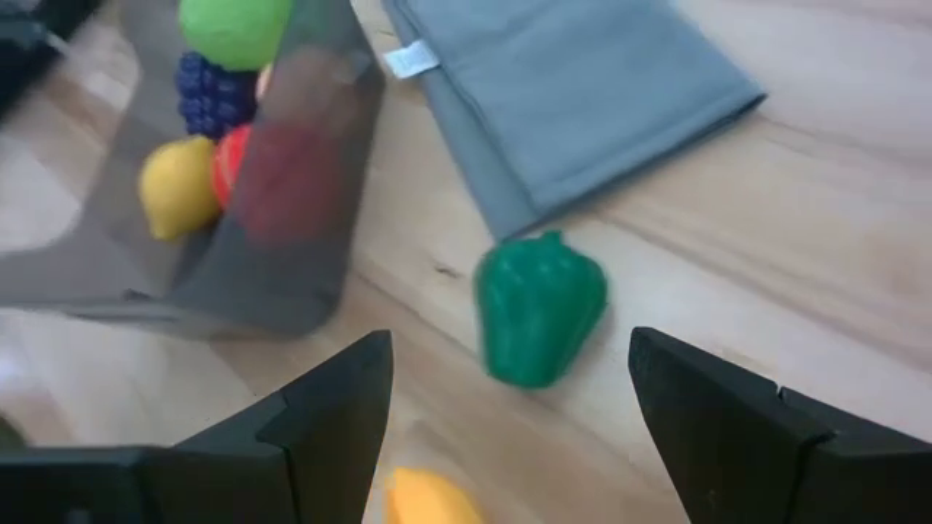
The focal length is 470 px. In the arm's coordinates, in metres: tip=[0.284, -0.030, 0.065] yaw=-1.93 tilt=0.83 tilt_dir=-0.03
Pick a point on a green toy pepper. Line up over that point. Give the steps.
Green toy pepper: pixel (542, 309)
Where the gripper would land: (557, 384)
Error right in the image ≈ 0.000 m
Error up in the image ≈ 0.021 m
Image right, in the arm's axes = (cos(yaw), sin(yaw)) = (cos(-1.93), sin(-1.93)) = (-0.352, -0.936)
Image up, in the arm's axes = (-sin(yaw), cos(yaw)) = (0.936, -0.352)
Move = error right * image right + error up * image up = 0.000 * (-0.352, -0.936) + 0.021 * (0.936, -0.352) = (0.020, -0.007) m
New position = tip + move = (0.284, -0.030) + (0.020, -0.007) = (0.304, -0.037) m
Distance to move = sqrt(0.020^2 + (-0.007)^2) = 0.021 m
Lined up to begin with (within 0.02 m)? 0.021 >= 0.02, so no
